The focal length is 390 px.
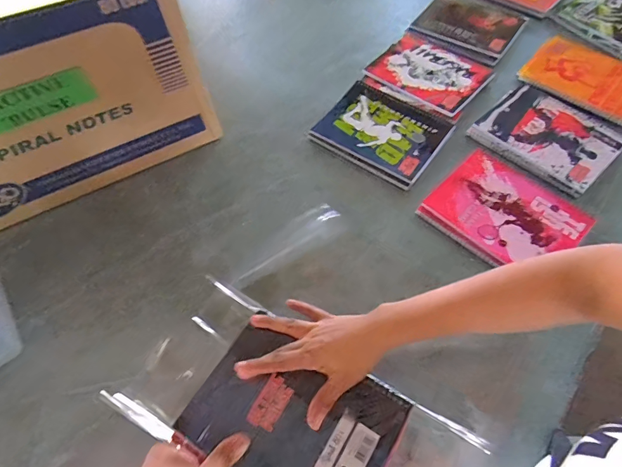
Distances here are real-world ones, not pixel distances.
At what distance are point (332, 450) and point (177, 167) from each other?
49.1 centimetres

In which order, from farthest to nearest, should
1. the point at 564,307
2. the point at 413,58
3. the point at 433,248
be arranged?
the point at 413,58
the point at 433,248
the point at 564,307

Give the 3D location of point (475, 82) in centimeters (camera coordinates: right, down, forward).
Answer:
(30.3, -27.8, 70.6)

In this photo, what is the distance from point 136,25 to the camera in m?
0.496

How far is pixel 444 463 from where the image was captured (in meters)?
0.430

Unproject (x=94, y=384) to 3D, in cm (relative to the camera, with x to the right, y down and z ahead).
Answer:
(-25.9, 18.1, 48.9)

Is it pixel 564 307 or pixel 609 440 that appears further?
pixel 564 307

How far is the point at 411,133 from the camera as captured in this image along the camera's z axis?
652 millimetres

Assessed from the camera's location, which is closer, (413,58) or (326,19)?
(413,58)

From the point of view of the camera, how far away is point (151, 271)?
562 millimetres

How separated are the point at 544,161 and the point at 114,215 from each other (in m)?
0.675

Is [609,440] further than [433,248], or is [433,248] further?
[433,248]

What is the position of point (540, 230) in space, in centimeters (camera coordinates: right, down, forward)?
(32.6, -0.4, 54.7)

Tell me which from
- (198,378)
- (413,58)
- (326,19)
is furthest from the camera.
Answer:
(326,19)

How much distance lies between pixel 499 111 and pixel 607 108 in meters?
0.195

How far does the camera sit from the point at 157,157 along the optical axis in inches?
25.56

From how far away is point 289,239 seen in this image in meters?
0.565

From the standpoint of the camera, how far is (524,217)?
1.830ft

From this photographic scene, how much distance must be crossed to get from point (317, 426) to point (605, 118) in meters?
0.692

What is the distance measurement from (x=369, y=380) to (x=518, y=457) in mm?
190

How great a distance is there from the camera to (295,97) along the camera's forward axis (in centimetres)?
72.0

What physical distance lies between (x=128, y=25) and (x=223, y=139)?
230mm

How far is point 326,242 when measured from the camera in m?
0.561
